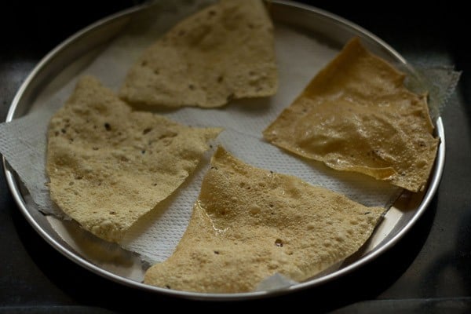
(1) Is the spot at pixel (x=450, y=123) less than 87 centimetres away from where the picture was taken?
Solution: Yes
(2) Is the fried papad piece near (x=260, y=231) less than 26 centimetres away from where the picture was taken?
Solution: No
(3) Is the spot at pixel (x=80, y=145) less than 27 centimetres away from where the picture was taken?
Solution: No
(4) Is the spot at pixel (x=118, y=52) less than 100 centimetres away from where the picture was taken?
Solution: Yes
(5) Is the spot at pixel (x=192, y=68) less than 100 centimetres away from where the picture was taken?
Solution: Yes
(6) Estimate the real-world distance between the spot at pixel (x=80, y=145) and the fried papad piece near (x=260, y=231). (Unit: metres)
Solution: 0.130 metres
